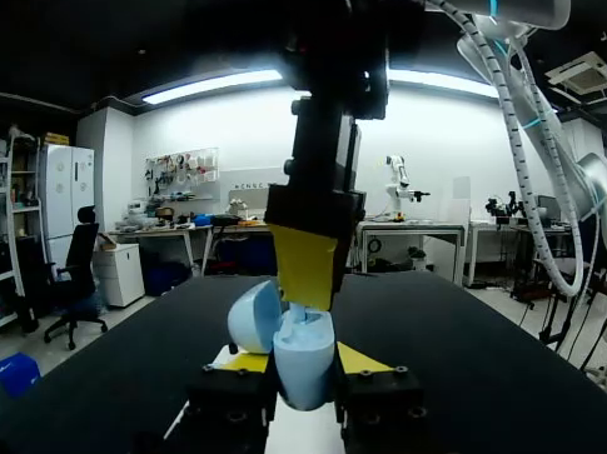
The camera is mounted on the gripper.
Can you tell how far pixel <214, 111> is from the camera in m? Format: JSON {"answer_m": 3.17}
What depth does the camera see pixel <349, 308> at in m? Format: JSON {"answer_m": 0.47}
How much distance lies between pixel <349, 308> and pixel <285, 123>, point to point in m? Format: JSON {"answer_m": 3.03}
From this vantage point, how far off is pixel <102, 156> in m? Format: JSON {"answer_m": 2.67}
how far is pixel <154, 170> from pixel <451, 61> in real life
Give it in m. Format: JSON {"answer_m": 4.16}
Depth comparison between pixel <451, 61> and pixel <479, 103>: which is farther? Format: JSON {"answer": "pixel <479, 103>"}
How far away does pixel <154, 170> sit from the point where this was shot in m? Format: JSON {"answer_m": 3.24}
